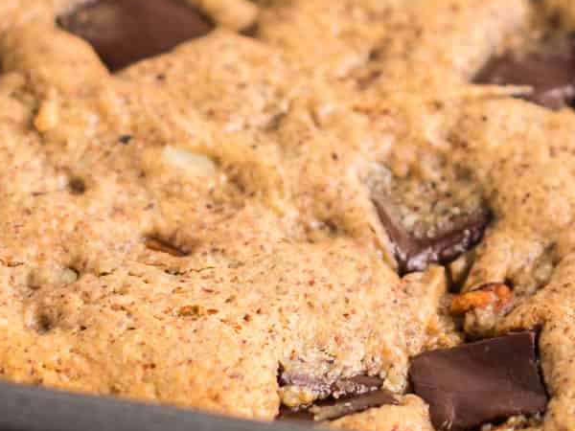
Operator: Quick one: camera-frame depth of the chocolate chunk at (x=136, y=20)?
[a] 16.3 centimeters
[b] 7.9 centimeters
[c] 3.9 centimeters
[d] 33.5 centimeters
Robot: d
